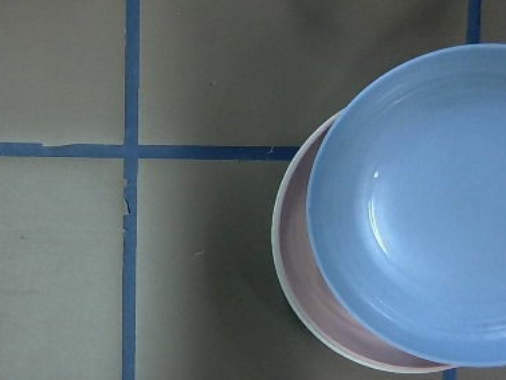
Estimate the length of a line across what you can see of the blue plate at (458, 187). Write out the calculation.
True size ≈ 18.9 cm
Opposite edges: (458, 47), (458, 364)
Size in pixels = 364 − 47 = 317 px
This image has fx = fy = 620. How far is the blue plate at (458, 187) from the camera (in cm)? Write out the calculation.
Depth = focal length × true size ÷ size in pixels = 620 × 18.9 ÷ 317 = 37.0 cm
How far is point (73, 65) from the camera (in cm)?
44.4
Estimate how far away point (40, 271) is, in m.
0.46
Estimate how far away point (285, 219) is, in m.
0.43
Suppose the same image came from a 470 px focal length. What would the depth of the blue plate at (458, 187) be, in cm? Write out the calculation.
Depth = focal length × true size ÷ size in pixels = 470 × 18.9 ÷ 317 = 28.0 cm
